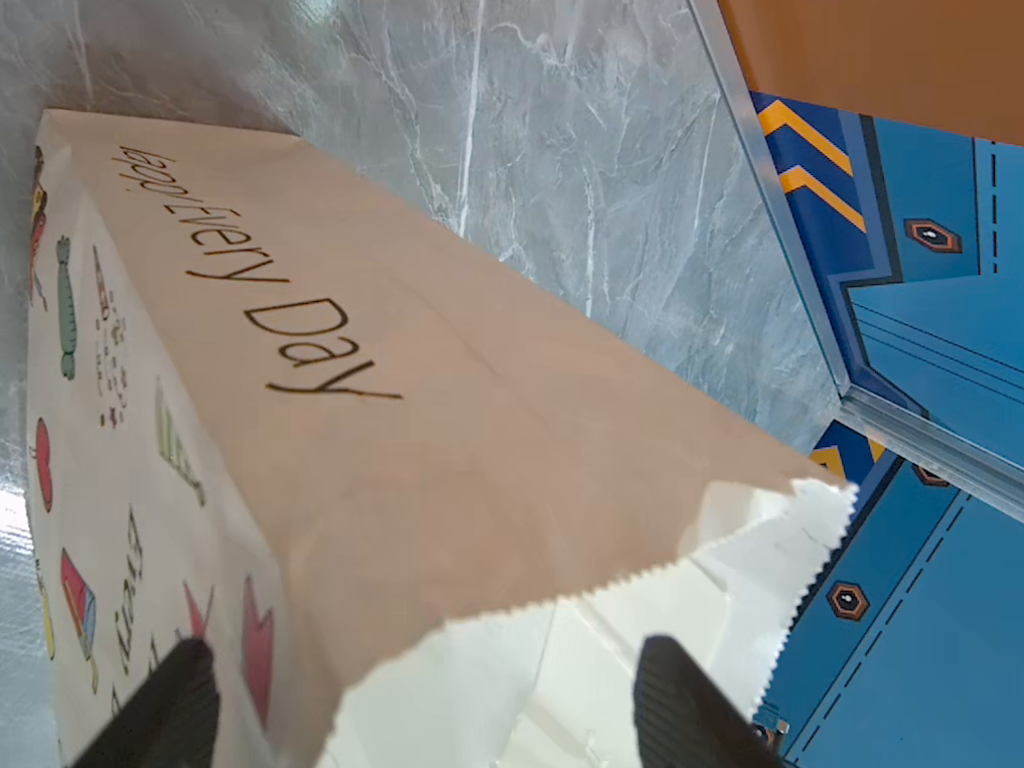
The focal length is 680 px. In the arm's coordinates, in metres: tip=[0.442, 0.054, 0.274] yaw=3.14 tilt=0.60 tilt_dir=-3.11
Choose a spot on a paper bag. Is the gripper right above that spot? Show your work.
Paper bag: at (227, 354)
Going straight down, the gripper lands at: (85, 185)
Offset right in the image ≈ -0.004 m
Offset up in the image ≈ 0.019 m (as if seen from straight overhead; perspective puts the point's pixel below the landing spot)
Image right, in the arm's axes = (cos(yaw), sin(yaw)) = (cos(3.14), sin(3.14)) = (-1.000, 0.002)
Image up, in the arm's axes = (-sin(yaw), cos(yaw)) = (-0.002, -1.000)
Move = offset right × image right + offset up × image up = -0.004 × (-1.000, 0.002) + 0.019 × (-0.002, -1.000) = (0.004, -0.019) m
Target = tip + move = (0.442, 0.054) + (0.004, -0.019) = (0.446, 0.035) m
Length of the move = √(0.004² + (-0.019)²) = 0.019 m
Lined up (within 0.02 m)? 0.019 < 0.02, so yes
